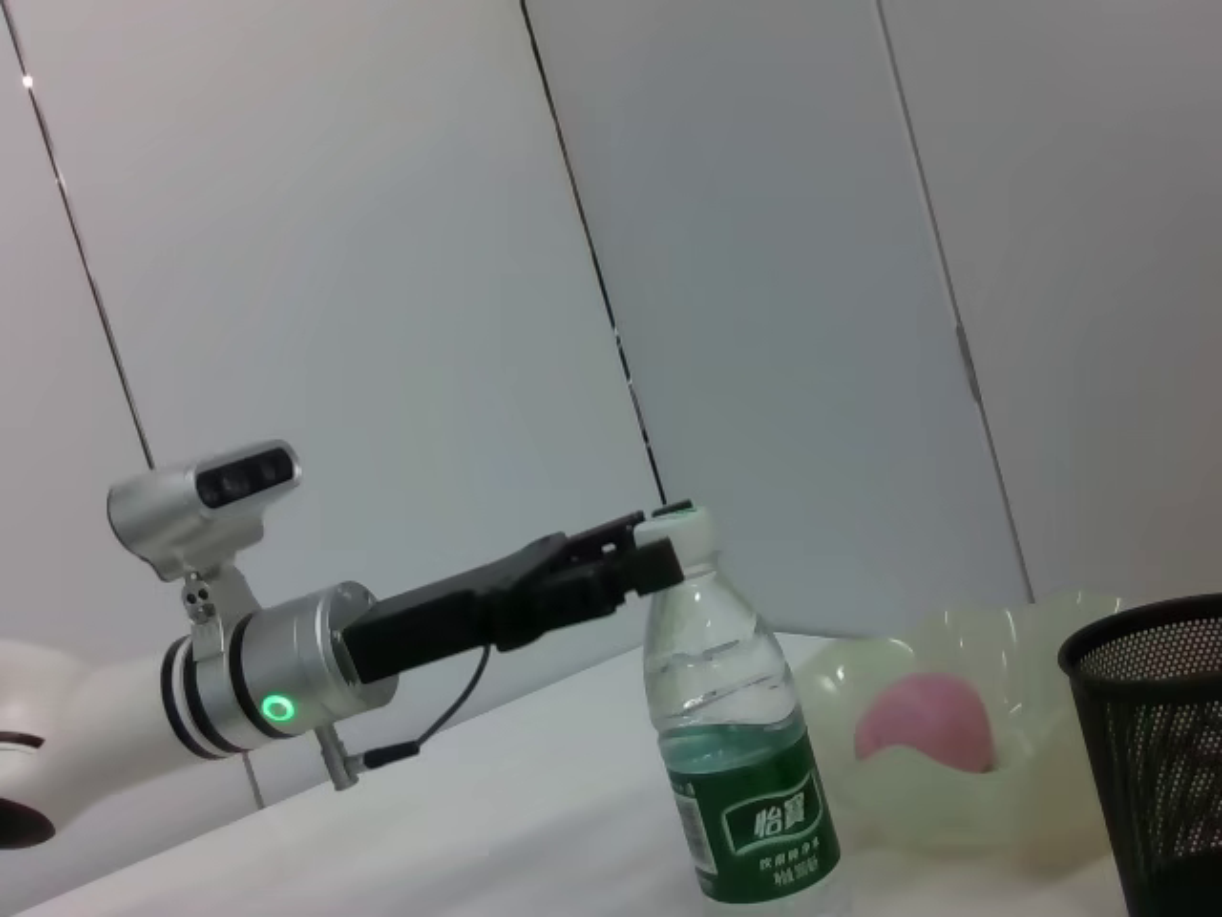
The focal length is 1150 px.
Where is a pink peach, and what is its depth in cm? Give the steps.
Location: (927, 723)
Edges: (867, 712), (989, 727)
Span in pixels = sqrt((989 - 867)**2 + (727 - 712)**2) = 123 px
Real span ~ 5.7 cm
Distance = focal length * real span / span in pixels = 1150 * 5.7 / 123 = 53.3 cm
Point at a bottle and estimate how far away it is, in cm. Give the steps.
Location: (736, 734)
Edges: (660, 738), (796, 700)
Span in pixels = sqrt((796 - 660)**2 + (738 - 700)**2) = 141 px
Real span ~ 5.6 cm
Distance = focal length * real span / span in pixels = 1150 * 5.6 / 141 = 45.7 cm
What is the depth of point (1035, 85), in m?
0.597
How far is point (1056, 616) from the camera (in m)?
0.615
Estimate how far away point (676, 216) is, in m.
0.900
